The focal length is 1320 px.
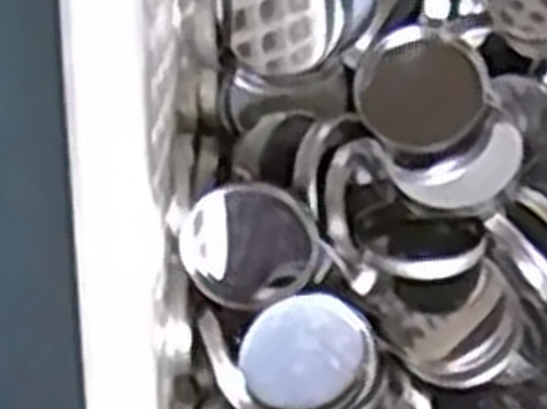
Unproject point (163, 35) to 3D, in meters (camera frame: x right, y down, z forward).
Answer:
(-0.030, -0.046, 0.361)

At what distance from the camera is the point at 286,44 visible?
1.281 ft

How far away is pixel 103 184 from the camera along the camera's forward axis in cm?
30.7

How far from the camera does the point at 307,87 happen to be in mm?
373

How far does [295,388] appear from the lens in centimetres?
35.2

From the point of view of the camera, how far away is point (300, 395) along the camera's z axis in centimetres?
35.3

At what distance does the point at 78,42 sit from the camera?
29.1 cm

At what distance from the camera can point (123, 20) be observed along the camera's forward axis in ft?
0.970

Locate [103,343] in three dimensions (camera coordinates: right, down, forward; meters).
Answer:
(-0.041, 0.034, 0.320)

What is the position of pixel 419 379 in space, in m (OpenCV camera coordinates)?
(0.039, 0.047, 0.366)

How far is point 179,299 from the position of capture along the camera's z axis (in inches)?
14.01

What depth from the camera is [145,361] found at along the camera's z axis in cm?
32.6
